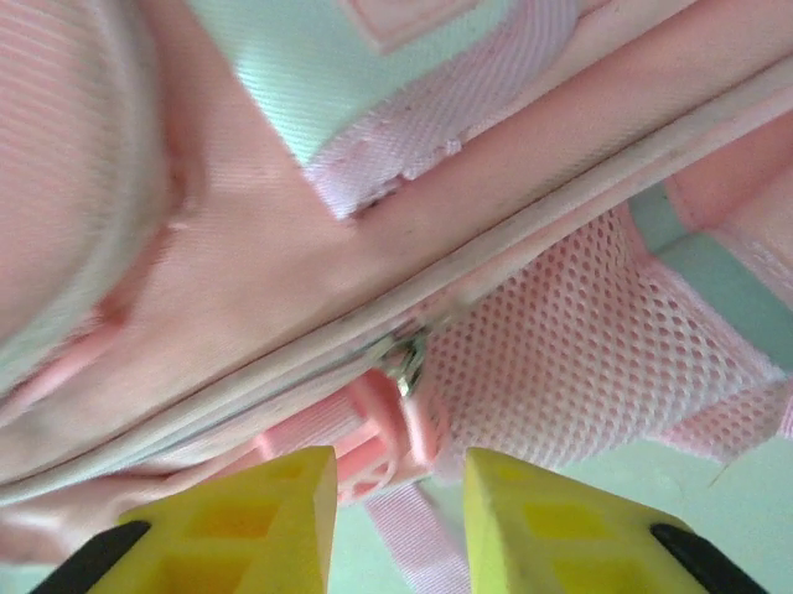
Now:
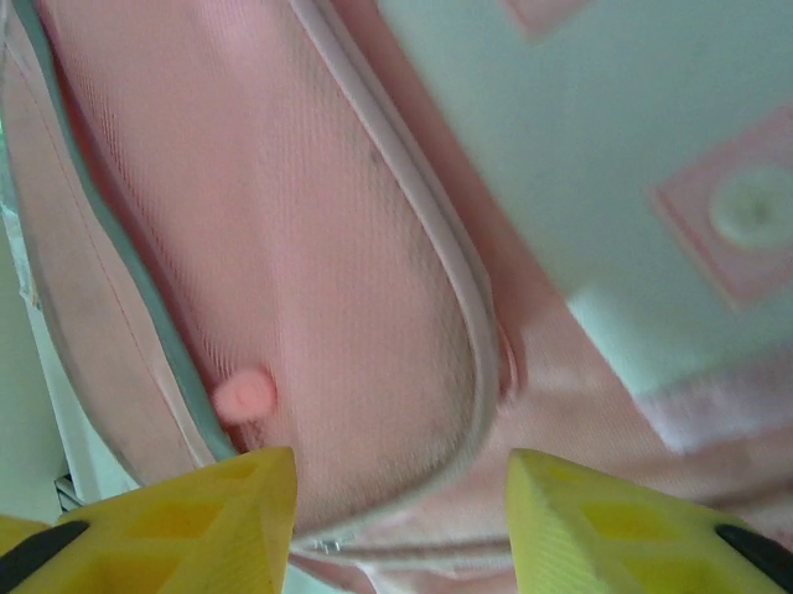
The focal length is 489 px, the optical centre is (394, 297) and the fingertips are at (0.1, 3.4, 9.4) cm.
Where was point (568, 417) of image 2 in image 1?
[251, 220]
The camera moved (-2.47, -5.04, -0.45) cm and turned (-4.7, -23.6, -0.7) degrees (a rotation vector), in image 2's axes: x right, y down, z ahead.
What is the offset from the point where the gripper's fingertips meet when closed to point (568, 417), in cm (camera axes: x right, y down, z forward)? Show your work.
Match in image 1: (251, 220)
Lens distortion: small
Without the rotation = (251, 220) rotated by (4.7, 23.6, 0.7) degrees = (457, 180)
Disparity in y = 180 - 417 = -237 px
Pixels from centre = 180 - 297 = -117 px
Depth = (focal length * move down - pixels from centre * move ahead) / disparity = (489 * (-5.04) - (-117) * (-0.45)) / (-237) = (-2464.56 - 52.65) / (-237) = -2517.21 / (-237) = 10.6 cm
Right of the camera = (x - centre x) * depth / focal length = (568 - 394) * 10.6 / 489 = 3.8 cm
Down from the camera = (y - centre y) * depth / focal length = (417 - 297) * 10.6 / 489 = 2.6 cm
From the fingertips = (right, down, depth) - fingertips = (3.8, 2.6, 10.6) - (0.1, 3.4, 9.4) = (3.7, -0.8, 1.2) cm
Is that point where the fingertips would close? maybe
